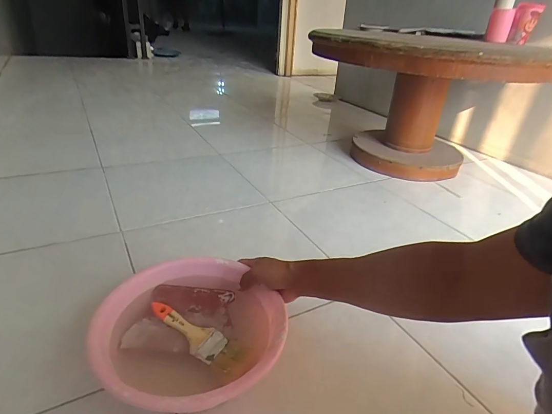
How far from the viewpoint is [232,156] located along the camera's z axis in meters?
1.332

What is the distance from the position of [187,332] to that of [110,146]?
1006 mm

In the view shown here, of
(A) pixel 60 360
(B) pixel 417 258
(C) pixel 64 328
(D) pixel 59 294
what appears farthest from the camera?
(D) pixel 59 294

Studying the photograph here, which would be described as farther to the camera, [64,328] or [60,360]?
[64,328]

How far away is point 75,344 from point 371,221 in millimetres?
735

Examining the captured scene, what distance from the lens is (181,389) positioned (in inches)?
18.34

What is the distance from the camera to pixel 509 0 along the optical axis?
1050mm

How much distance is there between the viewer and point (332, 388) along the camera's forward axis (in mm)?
527

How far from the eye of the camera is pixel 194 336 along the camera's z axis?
520 millimetres

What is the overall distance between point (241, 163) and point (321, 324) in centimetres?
78.1

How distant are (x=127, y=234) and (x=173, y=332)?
366mm

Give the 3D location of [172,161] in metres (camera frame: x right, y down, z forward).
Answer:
(-0.367, -0.162, 1.239)

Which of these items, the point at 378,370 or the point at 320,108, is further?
the point at 320,108

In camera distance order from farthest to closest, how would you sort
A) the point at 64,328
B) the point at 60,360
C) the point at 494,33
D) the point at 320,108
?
1. the point at 320,108
2. the point at 494,33
3. the point at 64,328
4. the point at 60,360

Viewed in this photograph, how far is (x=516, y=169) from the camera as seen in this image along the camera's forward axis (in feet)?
4.477

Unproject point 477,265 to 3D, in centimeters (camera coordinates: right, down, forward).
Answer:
(20.3, 5.9, 34.8)

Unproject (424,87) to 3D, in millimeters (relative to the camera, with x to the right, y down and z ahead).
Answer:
(489, -392, 1137)

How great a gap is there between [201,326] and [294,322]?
0.567ft

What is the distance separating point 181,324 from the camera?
536 mm

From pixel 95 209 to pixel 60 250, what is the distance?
0.167m

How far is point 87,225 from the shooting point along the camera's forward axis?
2.796 feet

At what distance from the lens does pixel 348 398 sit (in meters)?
0.516

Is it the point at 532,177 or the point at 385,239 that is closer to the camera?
the point at 385,239
